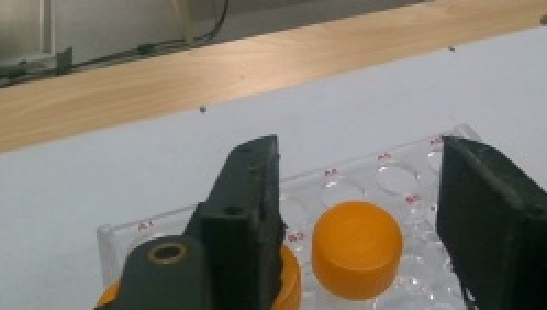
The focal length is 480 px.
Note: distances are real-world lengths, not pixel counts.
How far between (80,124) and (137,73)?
0.216 ft

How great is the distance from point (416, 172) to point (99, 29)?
1699 millimetres

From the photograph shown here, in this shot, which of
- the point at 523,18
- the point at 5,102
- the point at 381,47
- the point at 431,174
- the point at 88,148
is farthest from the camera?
the point at 523,18

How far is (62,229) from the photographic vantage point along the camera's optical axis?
263mm

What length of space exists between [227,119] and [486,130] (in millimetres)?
171

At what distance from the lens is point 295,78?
0.381m

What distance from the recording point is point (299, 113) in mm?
322

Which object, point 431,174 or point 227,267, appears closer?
point 227,267

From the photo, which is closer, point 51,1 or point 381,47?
point 381,47

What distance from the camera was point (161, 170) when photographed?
0.290 meters

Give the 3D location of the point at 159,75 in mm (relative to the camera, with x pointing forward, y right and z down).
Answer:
(390, -90, -63)

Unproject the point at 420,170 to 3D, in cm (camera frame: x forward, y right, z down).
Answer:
(18.8, 5.9, 0.6)

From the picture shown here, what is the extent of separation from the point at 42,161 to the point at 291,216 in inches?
7.55

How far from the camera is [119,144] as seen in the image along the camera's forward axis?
1.008 ft

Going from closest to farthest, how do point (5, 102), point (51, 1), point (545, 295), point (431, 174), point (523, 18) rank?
point (545, 295)
point (431, 174)
point (5, 102)
point (523, 18)
point (51, 1)

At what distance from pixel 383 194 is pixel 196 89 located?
230 mm

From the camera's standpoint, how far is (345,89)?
33.7 centimetres

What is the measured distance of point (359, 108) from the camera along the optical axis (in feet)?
1.060

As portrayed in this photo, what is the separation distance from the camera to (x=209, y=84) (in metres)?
0.379

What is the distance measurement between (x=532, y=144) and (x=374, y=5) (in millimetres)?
1584

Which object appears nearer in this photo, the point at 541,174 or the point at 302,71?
the point at 541,174

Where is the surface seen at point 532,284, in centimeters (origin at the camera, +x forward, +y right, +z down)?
(7.3, 4.2, 2.1)

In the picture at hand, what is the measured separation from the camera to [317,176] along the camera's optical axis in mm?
188
